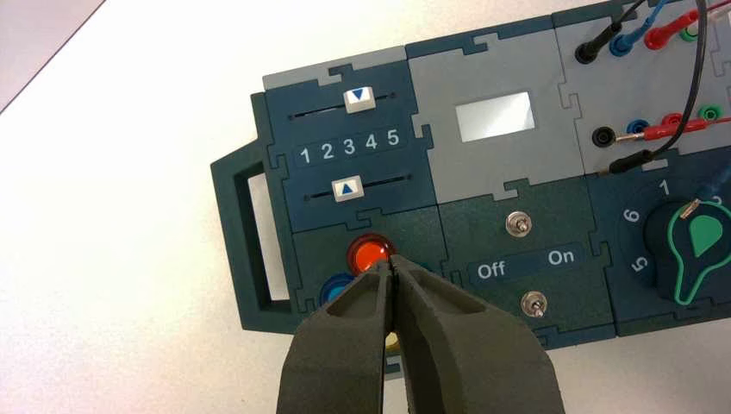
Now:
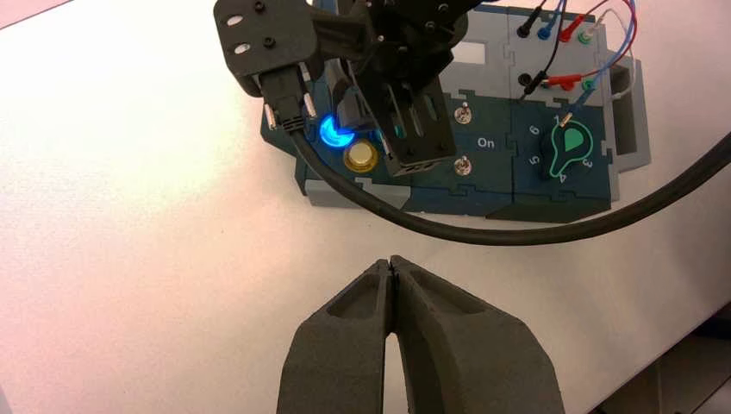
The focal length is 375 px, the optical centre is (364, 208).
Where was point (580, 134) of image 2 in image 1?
[716, 221]
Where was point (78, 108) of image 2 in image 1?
[27, 291]
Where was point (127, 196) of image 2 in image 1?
[121, 383]
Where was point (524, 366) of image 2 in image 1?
on the gripper
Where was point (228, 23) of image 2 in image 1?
moved
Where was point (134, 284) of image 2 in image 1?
out of view
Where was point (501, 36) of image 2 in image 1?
[551, 72]
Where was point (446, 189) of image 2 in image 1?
hidden
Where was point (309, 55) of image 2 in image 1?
moved
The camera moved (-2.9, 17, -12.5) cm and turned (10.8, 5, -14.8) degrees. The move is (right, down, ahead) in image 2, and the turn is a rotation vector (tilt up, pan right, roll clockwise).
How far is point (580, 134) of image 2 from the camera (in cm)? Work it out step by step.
Match in image 1: (716, 221)
Lens distortion: small
Without the rotation = (716, 221) rotated by (-10.8, -5, 14.8) degrees = (650, 373)
Parallax in y = 373 − 134 = 239 px
Pixels from centre = 373 − 208 = 165 px
Depth = (focal length × move down − pixels from centre × move ahead) / parallax = (375 × 17 − 165 × (-12.5)) / 239 = (6375 − (-2062.5)) / 239 = 8437.5 / 239 = 35.3 cm
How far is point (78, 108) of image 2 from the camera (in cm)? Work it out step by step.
Match in image 1: (27, 291)
Lens distortion: small
Without the rotation = (27, 291) rotated by (-10.8, -5, 14.8) degrees = (-75, 271)
Parallax in y = 271 − 108 = 163 px
Pixels from centre = 271 − 208 = 63 px
Depth = (focal length × move down − pixels from centre × move ahead) / parallax = (375 × 17 − 63 × (-12.5)) / 163 = (6375 − (-787.5)) / 163 = 7162.5 / 163 = 43.9 cm
